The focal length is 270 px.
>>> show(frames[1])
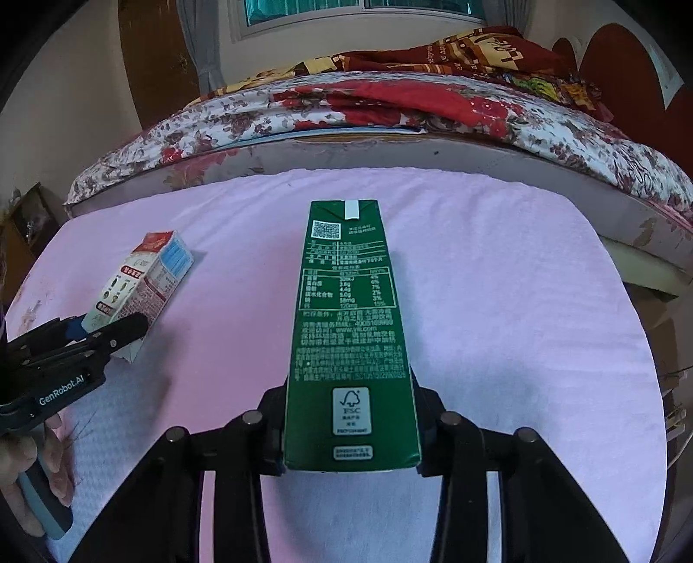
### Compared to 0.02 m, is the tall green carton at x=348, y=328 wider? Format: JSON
{"estimate": true}

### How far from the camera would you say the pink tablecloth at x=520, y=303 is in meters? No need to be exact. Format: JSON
{"estimate_m": 0.15}

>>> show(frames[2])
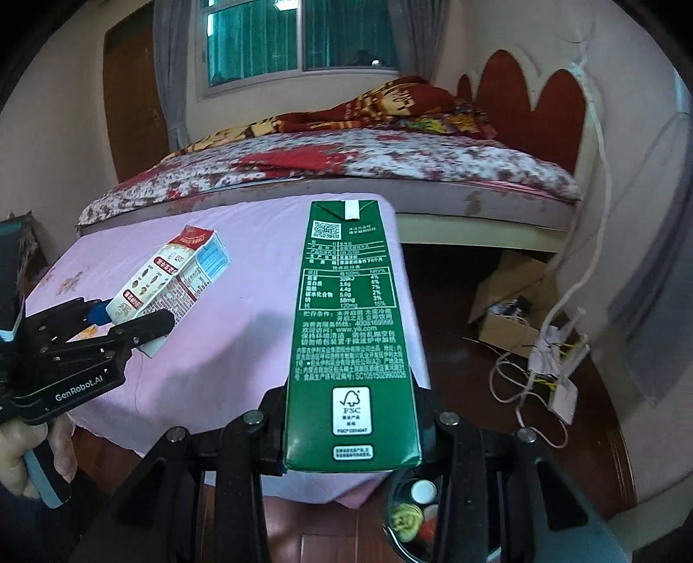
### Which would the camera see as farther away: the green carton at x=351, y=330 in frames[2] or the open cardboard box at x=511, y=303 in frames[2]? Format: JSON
{"estimate": "open cardboard box"}

